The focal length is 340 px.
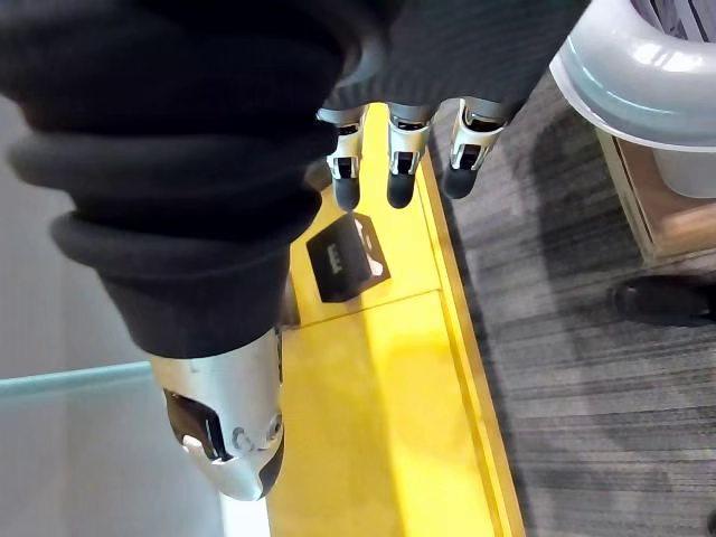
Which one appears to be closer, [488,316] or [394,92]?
[394,92]

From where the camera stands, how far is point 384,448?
47.2 cm

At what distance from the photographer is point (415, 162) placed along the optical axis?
164 millimetres

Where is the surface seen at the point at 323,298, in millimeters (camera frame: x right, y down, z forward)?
(-39, 26, 513)

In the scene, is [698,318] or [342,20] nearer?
[342,20]

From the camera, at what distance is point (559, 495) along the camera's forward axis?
53.5 centimetres

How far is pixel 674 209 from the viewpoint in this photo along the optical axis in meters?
0.334

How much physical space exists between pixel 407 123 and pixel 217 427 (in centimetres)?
12.0

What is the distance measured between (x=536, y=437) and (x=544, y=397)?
68mm

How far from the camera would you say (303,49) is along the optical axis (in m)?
0.046

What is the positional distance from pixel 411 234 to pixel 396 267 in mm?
51

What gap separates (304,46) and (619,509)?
70.2 cm

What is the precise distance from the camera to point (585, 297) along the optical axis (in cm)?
53.5

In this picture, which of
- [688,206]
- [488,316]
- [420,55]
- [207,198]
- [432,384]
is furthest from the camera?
[488,316]

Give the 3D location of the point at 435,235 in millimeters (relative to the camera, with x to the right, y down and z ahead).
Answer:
(117, -62, 462)

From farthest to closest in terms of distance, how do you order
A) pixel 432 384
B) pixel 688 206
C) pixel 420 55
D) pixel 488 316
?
1. pixel 488 316
2. pixel 432 384
3. pixel 688 206
4. pixel 420 55

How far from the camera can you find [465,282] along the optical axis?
2.120 feet

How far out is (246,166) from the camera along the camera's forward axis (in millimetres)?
46

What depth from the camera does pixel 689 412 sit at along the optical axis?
45.6 centimetres

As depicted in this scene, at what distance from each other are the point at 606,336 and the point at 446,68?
59.1cm

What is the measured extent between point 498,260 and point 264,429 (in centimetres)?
62.2

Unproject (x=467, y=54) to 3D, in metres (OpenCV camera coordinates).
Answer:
(0.024, -0.046, 0.069)

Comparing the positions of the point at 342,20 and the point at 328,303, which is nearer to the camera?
the point at 342,20
